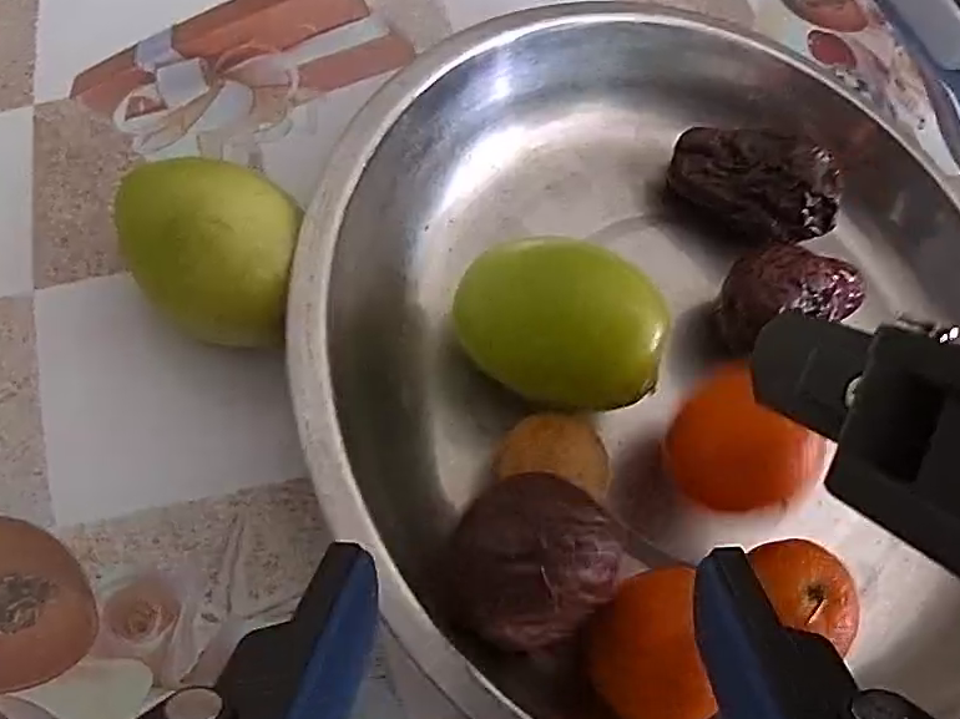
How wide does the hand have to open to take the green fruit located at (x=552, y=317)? 4.8 cm.
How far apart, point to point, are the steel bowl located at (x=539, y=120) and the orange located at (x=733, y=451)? 11.2 cm.
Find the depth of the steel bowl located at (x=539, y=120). 21.7 cm.
